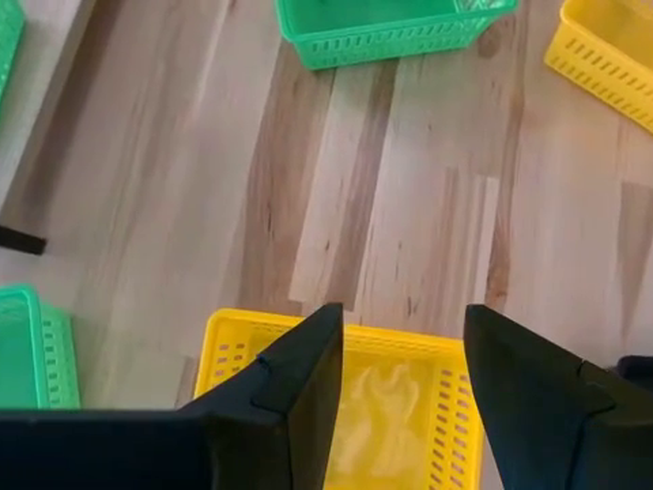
Looking through the camera, point (151, 380) is about 11 in away.
With point (297, 351) set to zero depth, point (314, 71) sits at 10 in.
The estimated distance from point (495, 183) to point (441, 466) is 8 in.
